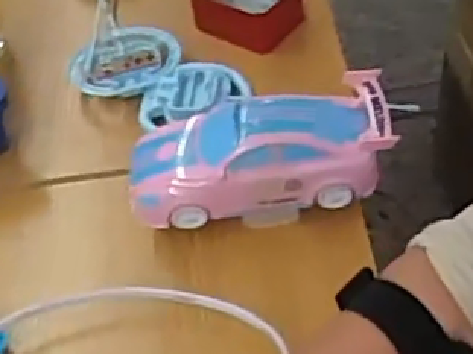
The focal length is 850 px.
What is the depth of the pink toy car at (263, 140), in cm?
65.1
